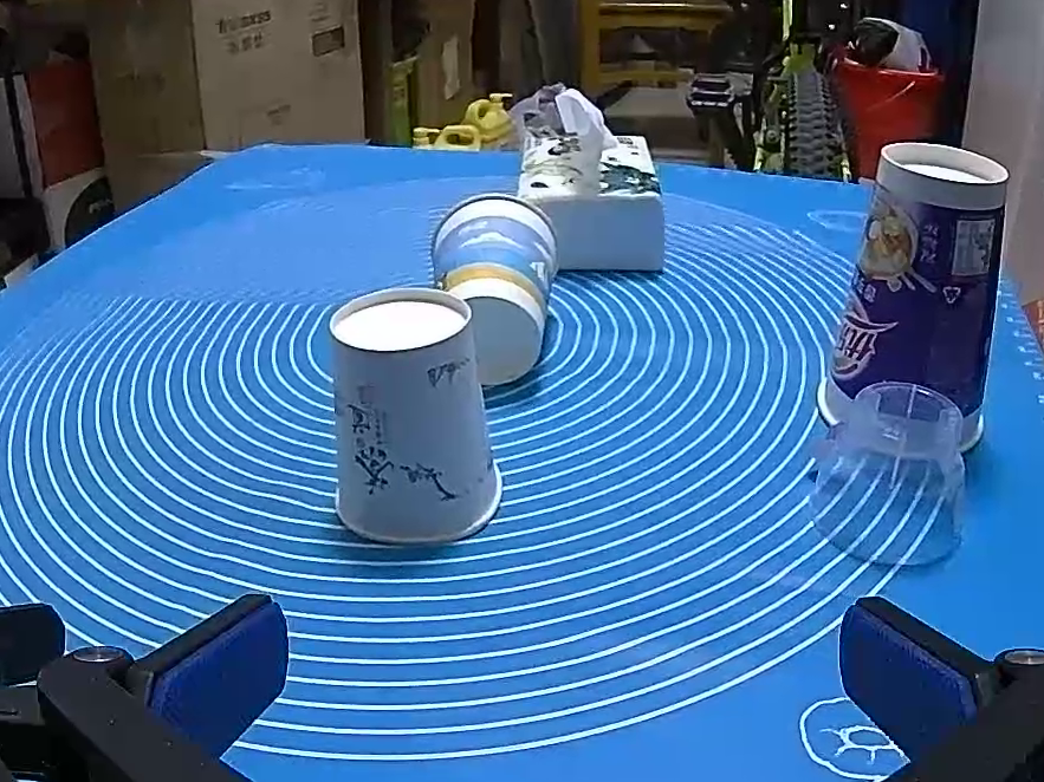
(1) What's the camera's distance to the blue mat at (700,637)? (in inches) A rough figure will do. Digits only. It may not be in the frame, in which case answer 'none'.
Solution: 11
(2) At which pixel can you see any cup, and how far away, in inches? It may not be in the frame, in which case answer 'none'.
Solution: (414,419), 12 inches
